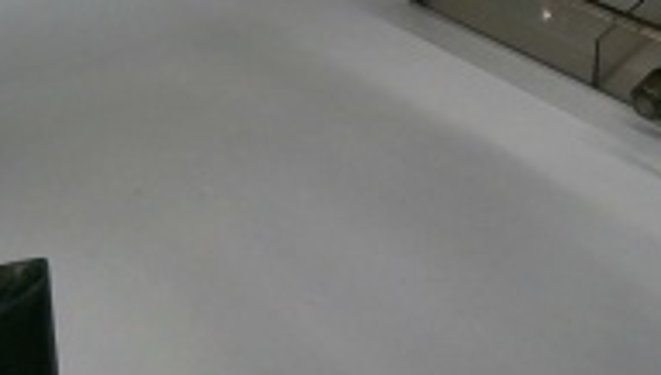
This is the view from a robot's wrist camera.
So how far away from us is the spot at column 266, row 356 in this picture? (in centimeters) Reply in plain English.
Looking through the camera, the spot at column 266, row 356 is about 18.6 centimeters away.
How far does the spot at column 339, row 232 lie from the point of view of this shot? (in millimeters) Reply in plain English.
The depth of the spot at column 339, row 232 is 208 millimeters.
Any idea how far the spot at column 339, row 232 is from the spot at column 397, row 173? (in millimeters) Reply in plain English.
The estimated distance from the spot at column 397, row 173 to the spot at column 339, row 232 is 25 millimeters.
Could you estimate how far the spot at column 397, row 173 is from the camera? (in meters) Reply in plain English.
The spot at column 397, row 173 appears at a camera distance of 0.217 meters.
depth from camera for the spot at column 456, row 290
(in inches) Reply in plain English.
The distance between the lens and the spot at column 456, row 290 is 7.4 inches.
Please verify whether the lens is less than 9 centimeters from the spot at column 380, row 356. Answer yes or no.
No.
